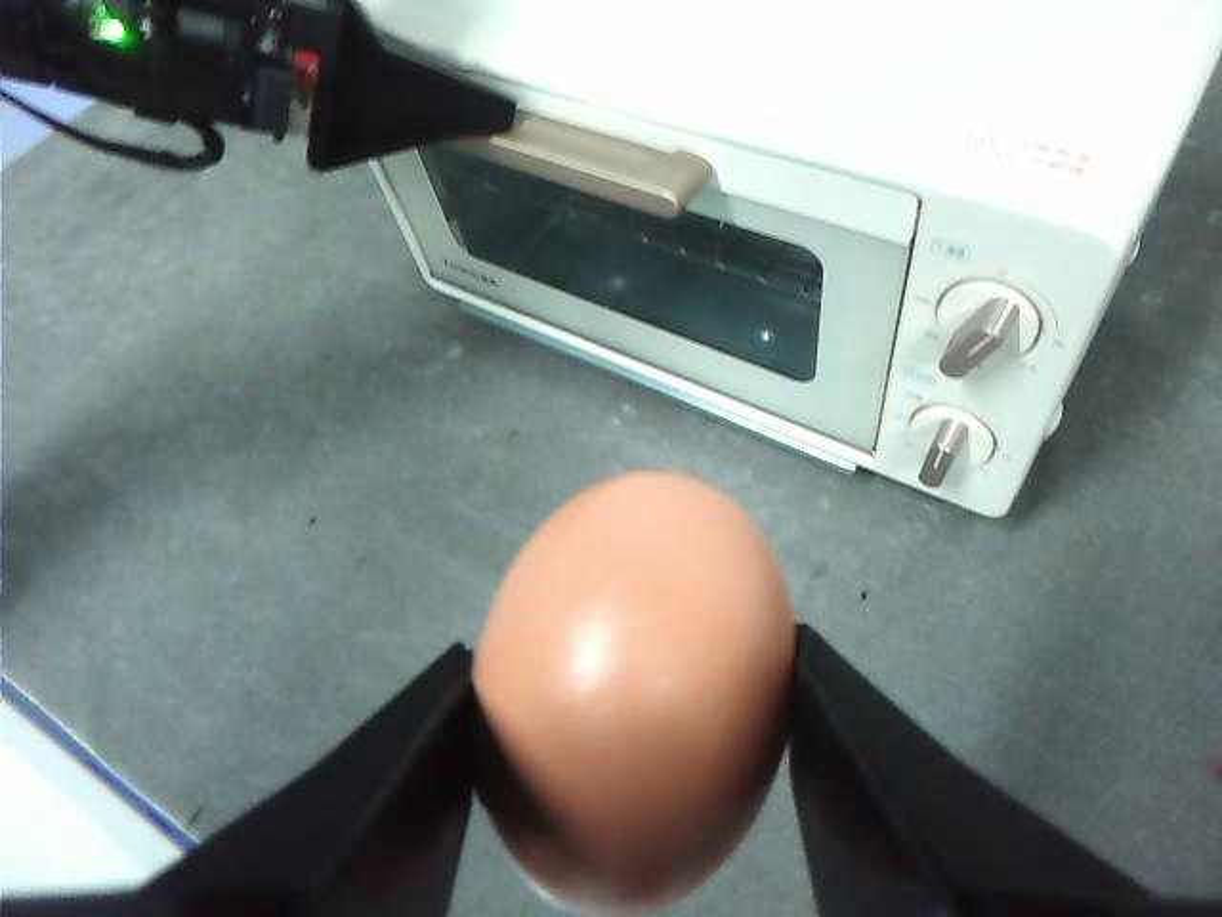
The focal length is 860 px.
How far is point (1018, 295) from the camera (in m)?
0.296
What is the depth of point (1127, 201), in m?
0.268
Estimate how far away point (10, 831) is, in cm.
40.8
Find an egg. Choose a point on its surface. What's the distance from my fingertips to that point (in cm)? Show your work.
Where the fingertips would meet: pixel (633, 662), depth ≈ 12.3 cm
Egg: pixel (634, 654), depth ≈ 9.7 cm
Forward = object depth - fingertip depth = 9.7 - 12.3 = -2.6 cm
Right of the fingertips ≈ 0.0 cm
Down from the fingertips ≈ -0.7 cm
Total distance = √(forward² + right² + down²) = √((-2.6)² + 0.0² + (-0.7)²) = 2.7 cm
